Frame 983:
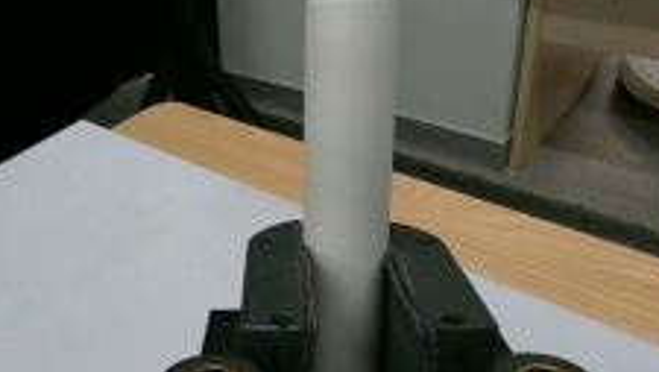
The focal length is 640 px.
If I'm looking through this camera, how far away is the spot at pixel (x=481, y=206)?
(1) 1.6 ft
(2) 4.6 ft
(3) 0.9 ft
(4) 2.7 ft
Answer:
(1) 1.6 ft
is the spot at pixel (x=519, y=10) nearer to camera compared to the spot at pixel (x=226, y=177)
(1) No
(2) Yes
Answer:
(1) No
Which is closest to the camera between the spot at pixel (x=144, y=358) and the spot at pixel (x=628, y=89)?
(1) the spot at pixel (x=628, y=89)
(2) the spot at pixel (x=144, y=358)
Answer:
(2) the spot at pixel (x=144, y=358)
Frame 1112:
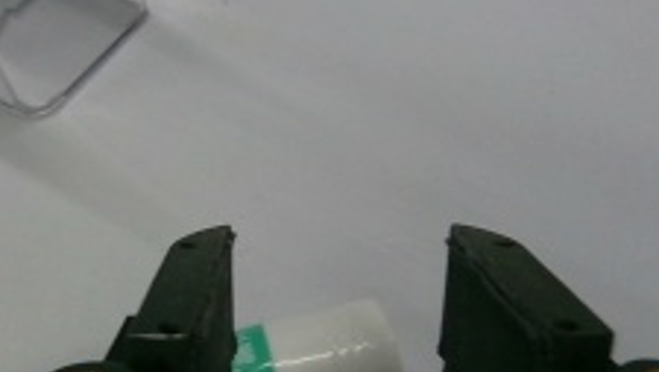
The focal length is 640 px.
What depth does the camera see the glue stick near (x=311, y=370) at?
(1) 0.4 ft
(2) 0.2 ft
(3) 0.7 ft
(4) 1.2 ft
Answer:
(1) 0.4 ft
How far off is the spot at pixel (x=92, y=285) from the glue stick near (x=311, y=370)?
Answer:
0.2 ft
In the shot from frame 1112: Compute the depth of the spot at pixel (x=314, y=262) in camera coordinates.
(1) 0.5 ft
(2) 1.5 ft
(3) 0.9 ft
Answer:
(1) 0.5 ft
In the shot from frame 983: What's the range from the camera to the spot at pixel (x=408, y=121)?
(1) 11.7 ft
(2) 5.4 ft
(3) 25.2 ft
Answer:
(2) 5.4 ft
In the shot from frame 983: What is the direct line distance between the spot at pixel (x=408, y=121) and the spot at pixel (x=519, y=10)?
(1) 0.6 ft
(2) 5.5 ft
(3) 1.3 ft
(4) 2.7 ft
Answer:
(3) 1.3 ft
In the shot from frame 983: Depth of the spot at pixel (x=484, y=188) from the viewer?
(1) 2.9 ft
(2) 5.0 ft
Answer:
(2) 5.0 ft
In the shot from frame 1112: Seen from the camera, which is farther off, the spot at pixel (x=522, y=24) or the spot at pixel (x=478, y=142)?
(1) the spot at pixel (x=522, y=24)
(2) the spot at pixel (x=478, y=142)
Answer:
(1) the spot at pixel (x=522, y=24)
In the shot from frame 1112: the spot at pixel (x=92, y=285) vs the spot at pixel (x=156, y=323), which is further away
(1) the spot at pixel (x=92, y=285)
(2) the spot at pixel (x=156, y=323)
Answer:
(1) the spot at pixel (x=92, y=285)
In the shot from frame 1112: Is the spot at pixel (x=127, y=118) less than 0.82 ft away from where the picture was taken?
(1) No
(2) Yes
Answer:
(2) Yes
